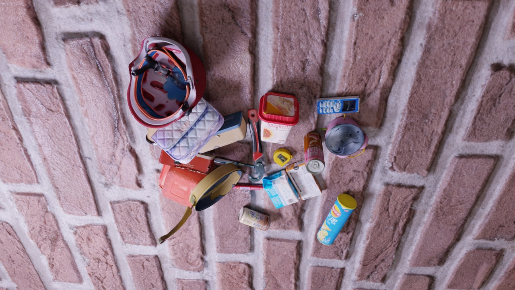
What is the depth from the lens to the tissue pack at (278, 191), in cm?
127.9
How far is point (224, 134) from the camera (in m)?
1.110
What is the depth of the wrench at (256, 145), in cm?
119.9
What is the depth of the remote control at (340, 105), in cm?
109.3
